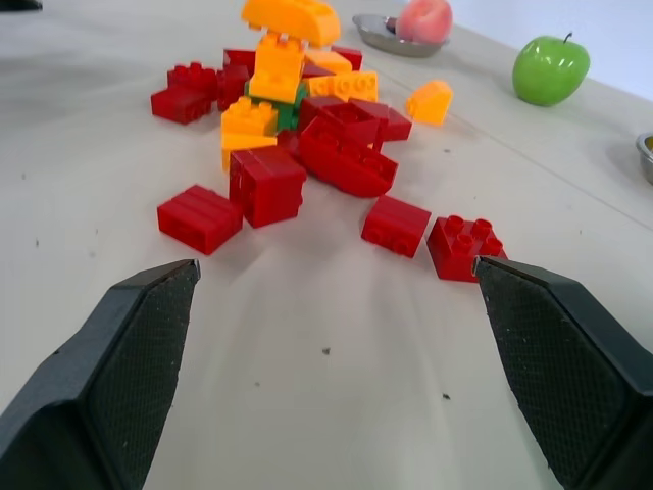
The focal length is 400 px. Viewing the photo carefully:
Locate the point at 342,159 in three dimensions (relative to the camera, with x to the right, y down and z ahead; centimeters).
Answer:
(1.2, -5.0, 23.9)

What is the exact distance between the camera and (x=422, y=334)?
18.2 centimetres

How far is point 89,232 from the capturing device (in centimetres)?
19.5

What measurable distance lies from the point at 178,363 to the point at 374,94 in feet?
0.96

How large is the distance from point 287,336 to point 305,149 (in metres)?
0.12

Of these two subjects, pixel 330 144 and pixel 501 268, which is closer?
pixel 501 268

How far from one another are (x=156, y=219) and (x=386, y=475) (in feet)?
0.52

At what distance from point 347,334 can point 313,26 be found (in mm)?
193

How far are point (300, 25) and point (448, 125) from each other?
182mm

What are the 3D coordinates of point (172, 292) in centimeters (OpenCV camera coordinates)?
(-3.1, 1.0, 8.5)

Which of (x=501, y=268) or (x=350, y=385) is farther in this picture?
(x=350, y=385)

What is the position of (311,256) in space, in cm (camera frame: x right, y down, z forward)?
(-0.5, 0.6, 20.9)

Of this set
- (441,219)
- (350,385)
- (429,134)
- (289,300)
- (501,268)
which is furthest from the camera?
(429,134)

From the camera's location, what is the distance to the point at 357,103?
0.29 metres

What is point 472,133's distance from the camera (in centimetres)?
37.1

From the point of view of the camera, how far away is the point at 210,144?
0.27 metres

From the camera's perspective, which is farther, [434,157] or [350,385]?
[434,157]

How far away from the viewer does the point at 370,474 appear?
13.2 centimetres

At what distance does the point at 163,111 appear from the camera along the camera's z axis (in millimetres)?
285

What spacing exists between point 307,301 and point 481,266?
0.324 feet

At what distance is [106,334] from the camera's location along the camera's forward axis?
0.06m

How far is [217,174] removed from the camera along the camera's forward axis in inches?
9.79

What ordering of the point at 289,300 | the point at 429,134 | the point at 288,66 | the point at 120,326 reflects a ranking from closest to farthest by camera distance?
the point at 120,326
the point at 289,300
the point at 288,66
the point at 429,134
